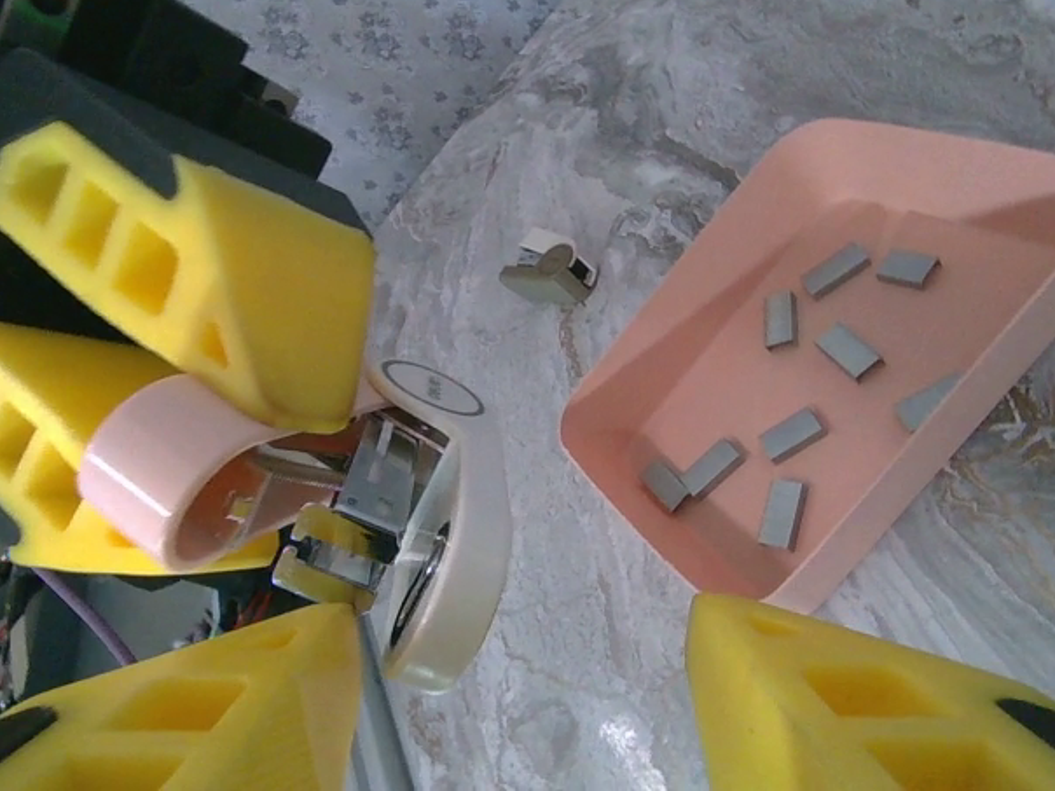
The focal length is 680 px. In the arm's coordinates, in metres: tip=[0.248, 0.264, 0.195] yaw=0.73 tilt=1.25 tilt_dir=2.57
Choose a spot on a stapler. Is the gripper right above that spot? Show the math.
Stapler: at (165, 460)
Where the gripper would land: (523, 630)
Offset right in the image ~ -0.018 m
Offset up in the image ~ 0.012 m
Image right, in the arm's axes = (cos(yaw), sin(yaw)) = (cos(0.73), sin(0.73)) = (0.745, 0.667)
Image up, in the arm's axes = (-sin(yaw), cos(yaw)) = (-0.667, 0.745)
Move = offset right * image right + offset up * image up = -0.018 * (0.745, 0.667) + 0.012 * (-0.667, 0.745) = (-0.021, -0.003) m
Goal = tip + move = (0.248, 0.264) + (-0.021, -0.003) = (0.227, 0.261) m
Distance to move = sqrt((-0.021)**2 + (-0.003)**2) = 0.021 m
Lined up (within 0.02 m)? 0.021 >= 0.02, so no
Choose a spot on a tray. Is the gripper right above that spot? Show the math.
Tray: at (986, 198)
Where the gripper would land: (523, 630)
Offset right in the image ~ 0.099 m
Offset up in the image ~ 0.175 m
Image right, in the arm's axes = (cos(yaw), sin(yaw)) = (cos(0.73), sin(0.73)) = (0.745, 0.667)
Image up, in the arm's axes = (-sin(yaw), cos(yaw)) = (-0.667, 0.745)
Move = offset right * image right + offset up * image up = 0.099 * (0.745, 0.667) + 0.175 * (-0.667, 0.745) = (-0.043, 0.196) m
Goal = tip + move = (0.248, 0.264) + (-0.043, 0.196) = (0.205, 0.460) m
Distance to move = sqrt((-0.043)**2 + 0.196**2) = 0.201 m
Lined up (within 0.02 m)? 0.201 >= 0.02, so no
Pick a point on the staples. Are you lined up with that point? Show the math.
Staples: at (793, 433)
Where the gripper would land: (523, 630)
Offset right in the image ~ 0.004 m
Offset up in the image ~ 0.123 m
Image right, in the arm's axes = (cos(yaw), sin(yaw)) = (cos(0.73), sin(0.73)) = (0.745, 0.667)
Image up, in the arm's axes = (-sin(yaw), cos(yaw)) = (-0.667, 0.745)
Move = offset right * image right + offset up * image up = 0.004 * (0.745, 0.667) + 0.123 * (-0.667, 0.745) = (-0.079, 0.094) m
Goal = tip + move = (0.248, 0.264) + (-0.079, 0.094) = (0.169, 0.358) m
Distance to move = sqrt((-0.079)**2 + 0.094**2) = 0.123 m
Lined up (within 0.02 m)? 0.123 >= 0.02, so no
